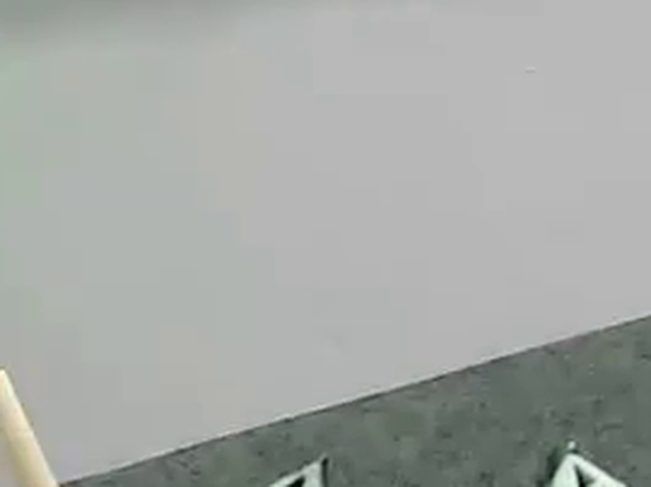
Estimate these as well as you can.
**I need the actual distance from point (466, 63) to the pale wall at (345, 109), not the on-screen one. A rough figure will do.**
Roughly 0.05 m in a straight line.

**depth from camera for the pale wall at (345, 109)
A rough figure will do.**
I'd say 0.41 m.

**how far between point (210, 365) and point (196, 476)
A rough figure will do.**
roughly 0.05 m

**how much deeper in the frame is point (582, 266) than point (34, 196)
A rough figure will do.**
It's 0.12 m farther away.

